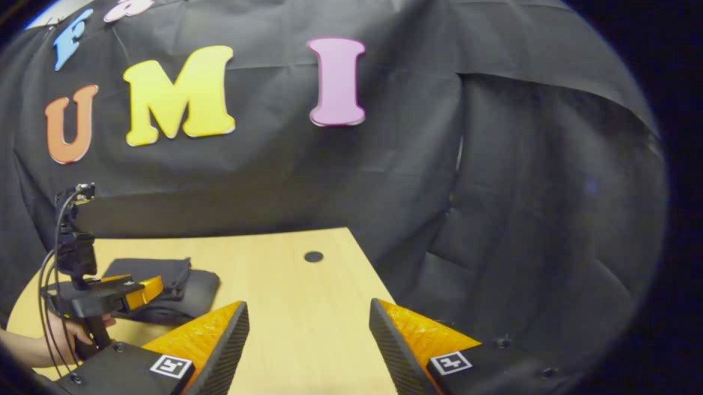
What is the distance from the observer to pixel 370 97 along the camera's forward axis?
69.1cm

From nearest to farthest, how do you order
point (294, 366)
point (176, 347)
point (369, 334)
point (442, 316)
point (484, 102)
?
point (176, 347) < point (294, 366) < point (369, 334) < point (484, 102) < point (442, 316)

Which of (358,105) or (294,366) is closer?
(294,366)

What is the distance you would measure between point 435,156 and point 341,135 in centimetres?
35.4

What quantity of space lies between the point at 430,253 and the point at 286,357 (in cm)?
81.8

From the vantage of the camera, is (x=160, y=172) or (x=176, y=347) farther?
(x=160, y=172)

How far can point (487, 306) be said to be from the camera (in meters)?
0.787

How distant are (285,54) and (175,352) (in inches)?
29.40

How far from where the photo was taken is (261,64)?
0.549 meters

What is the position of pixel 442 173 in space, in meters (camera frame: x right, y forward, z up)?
(0.347, 0.869, 0.102)

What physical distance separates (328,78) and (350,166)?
0.318 metres

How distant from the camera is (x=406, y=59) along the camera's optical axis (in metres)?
0.681

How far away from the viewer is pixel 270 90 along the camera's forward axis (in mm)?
586

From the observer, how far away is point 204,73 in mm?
499

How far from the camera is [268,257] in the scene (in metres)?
0.616

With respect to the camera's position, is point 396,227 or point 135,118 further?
point 396,227

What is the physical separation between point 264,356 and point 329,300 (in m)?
0.202

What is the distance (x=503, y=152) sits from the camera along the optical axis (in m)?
0.703

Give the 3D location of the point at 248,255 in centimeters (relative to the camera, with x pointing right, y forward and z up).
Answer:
(-28.5, 61.0, -18.6)

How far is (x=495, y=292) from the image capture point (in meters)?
0.766

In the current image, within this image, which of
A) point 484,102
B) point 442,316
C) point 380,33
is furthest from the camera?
point 442,316

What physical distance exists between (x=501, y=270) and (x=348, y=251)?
0.615 metres

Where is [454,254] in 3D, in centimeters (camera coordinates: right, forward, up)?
(44.1, 91.8, -26.0)
